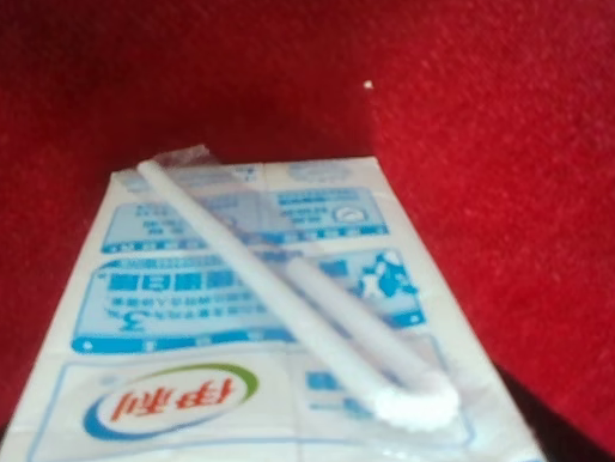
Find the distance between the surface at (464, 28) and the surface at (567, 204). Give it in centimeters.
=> 5.5 cm
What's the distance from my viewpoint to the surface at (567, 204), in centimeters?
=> 19.2 cm
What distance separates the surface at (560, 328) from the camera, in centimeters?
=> 20.7 cm
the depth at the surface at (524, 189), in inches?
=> 7.4 in
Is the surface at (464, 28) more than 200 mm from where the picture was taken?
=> No
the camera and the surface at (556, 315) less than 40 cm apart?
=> Yes
